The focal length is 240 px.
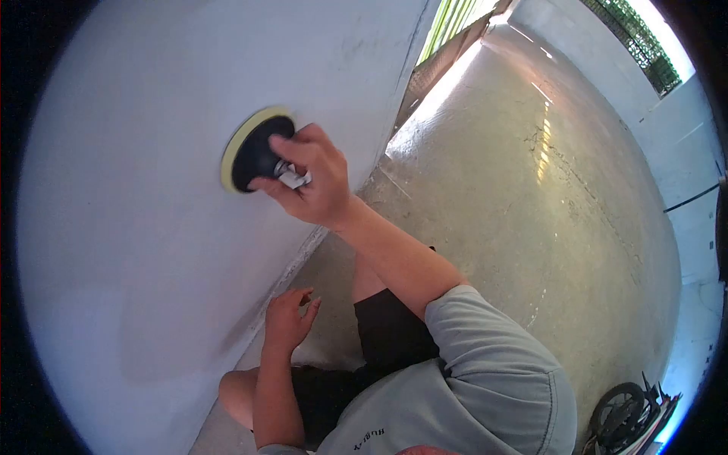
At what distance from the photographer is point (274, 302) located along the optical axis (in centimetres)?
39.3

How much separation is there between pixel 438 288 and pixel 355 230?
0.495 feet

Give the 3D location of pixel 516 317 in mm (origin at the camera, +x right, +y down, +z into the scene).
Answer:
(608, 376, 835)

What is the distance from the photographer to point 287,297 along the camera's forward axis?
0.400m

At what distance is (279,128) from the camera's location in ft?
0.629

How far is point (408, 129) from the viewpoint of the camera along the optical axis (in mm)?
951

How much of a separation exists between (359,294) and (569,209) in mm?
1301

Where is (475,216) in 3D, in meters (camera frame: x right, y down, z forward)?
(0.400, -0.056, 0.887)

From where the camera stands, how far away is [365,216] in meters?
0.296

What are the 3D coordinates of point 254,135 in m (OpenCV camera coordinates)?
(-0.105, -0.082, 0.171)

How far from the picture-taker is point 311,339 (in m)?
0.697

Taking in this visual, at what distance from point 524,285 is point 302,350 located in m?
0.927

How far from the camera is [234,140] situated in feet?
0.505

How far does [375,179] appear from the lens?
0.864 meters

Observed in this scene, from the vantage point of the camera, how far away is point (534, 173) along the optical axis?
1.003 metres
